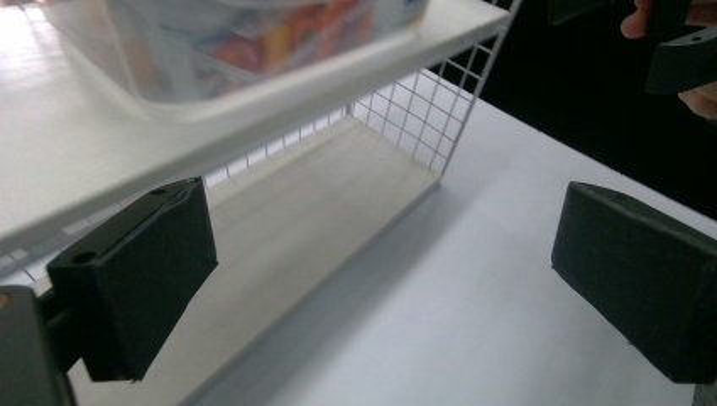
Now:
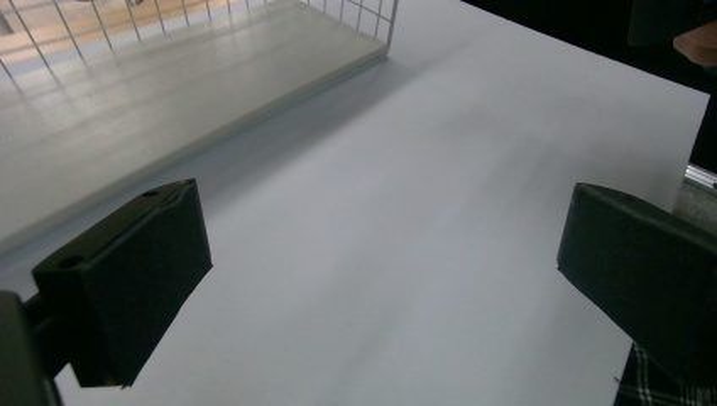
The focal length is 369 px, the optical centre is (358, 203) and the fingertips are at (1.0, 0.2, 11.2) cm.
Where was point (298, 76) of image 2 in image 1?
[370, 220]
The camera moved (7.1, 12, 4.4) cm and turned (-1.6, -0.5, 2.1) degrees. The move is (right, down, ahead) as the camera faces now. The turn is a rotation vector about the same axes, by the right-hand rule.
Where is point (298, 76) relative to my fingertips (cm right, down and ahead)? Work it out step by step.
In image 1: (370, 220)
Lens distortion: small
Without the rotation = (370, 220) rotated by (1.6, 0.5, -2.1) degrees = (374, 209)
Disparity in y = 209 − 76 = 133 px
Pixels from centre = 209 − 203 = 6 px
Depth = (focal length × move down − pixels from centre × move ahead) / disparity = (369 × 12 − 6 × 4.4) / 133 = (4428 − 26.4) / 133 = 4401.6 / 133 = 33.1 cm
Right of the camera = (x − centre x) × depth / focal length = (298 − 358) × 33.1 / 369 = -5.4 cm
Down from the camera = (y − centre y) × depth / focal length = (76 − 203) × 33.1 / 369 = -11.4 cm
Offset = (right, down, depth) − fingertips = (-5.4, -11.4, 33.1) − (1.0, 0.2, 11.2) = (-6.4, -11.6, 21.9) cm
Between the fingers? no
